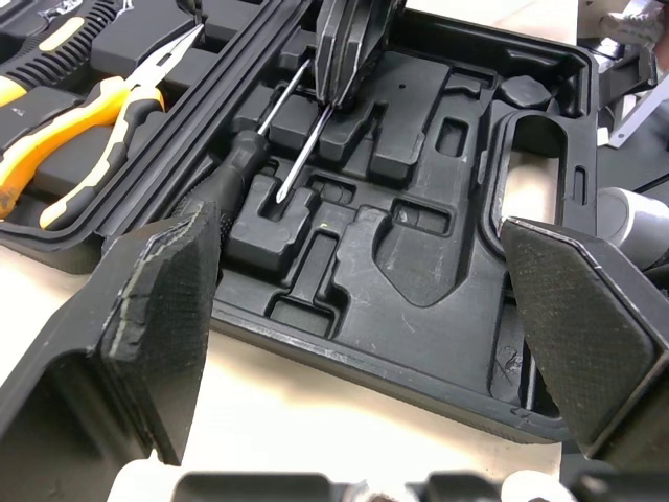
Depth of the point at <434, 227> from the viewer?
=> 20.5 cm
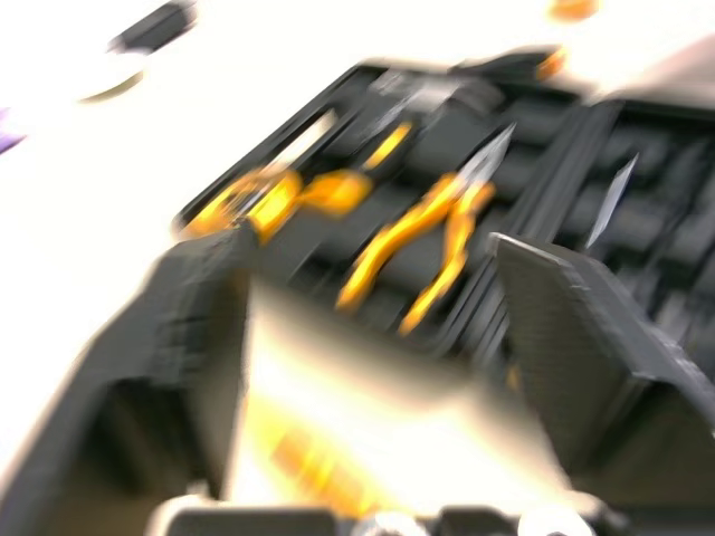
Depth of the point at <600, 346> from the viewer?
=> 6.3 cm
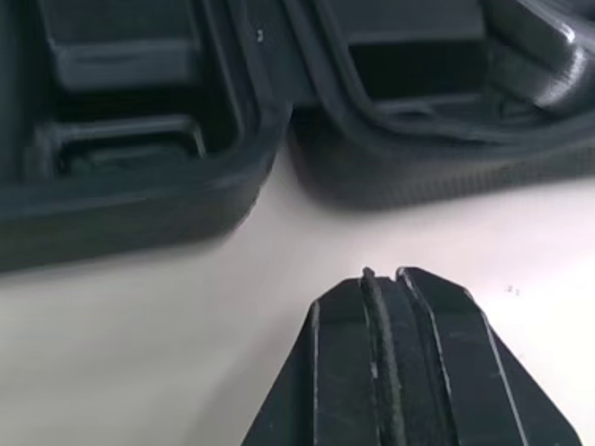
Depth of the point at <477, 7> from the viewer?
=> 14.5 cm
